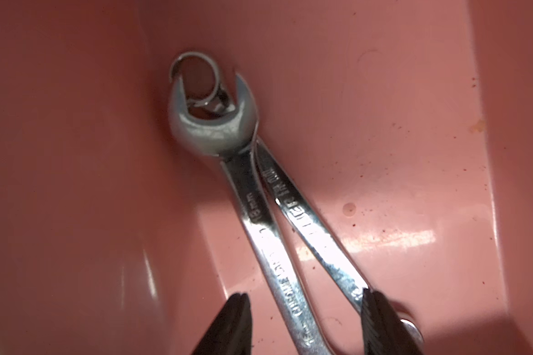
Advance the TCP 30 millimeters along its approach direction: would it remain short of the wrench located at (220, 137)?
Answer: yes
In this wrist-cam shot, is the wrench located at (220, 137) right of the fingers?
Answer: no
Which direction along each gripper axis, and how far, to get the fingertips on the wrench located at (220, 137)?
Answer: left 36 millimeters; up 30 millimeters; forward 48 millimeters
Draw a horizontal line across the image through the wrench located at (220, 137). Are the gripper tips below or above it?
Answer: below
